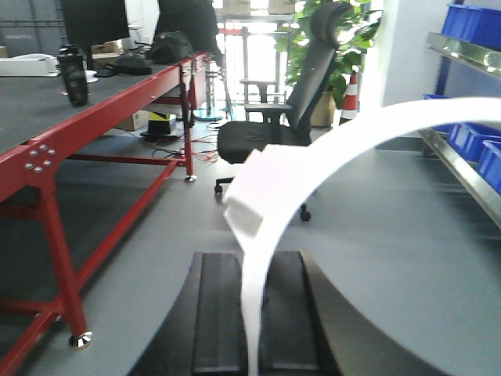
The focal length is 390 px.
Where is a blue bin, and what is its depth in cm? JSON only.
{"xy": [489, 164], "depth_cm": 168.9}
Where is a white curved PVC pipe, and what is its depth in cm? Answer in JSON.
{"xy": [277, 178], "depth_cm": 10.4}
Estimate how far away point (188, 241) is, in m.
1.96
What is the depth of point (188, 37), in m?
2.50
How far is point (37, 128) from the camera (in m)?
1.21
